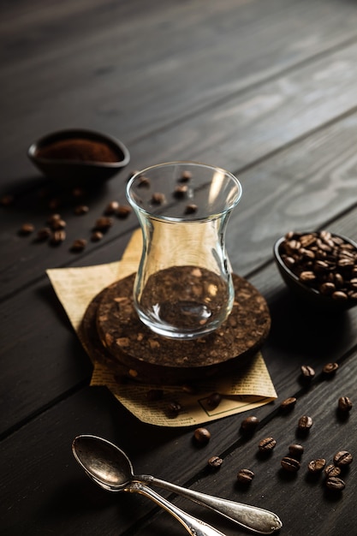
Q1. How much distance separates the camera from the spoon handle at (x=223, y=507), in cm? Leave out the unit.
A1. 47.8

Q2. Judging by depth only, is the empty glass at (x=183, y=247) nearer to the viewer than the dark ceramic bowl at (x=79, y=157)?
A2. Yes

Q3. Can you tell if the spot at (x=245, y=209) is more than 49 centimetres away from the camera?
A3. Yes

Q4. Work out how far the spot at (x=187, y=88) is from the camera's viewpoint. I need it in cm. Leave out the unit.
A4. 85.1

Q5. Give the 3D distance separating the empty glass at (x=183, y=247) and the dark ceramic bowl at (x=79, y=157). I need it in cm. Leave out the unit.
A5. 18.9

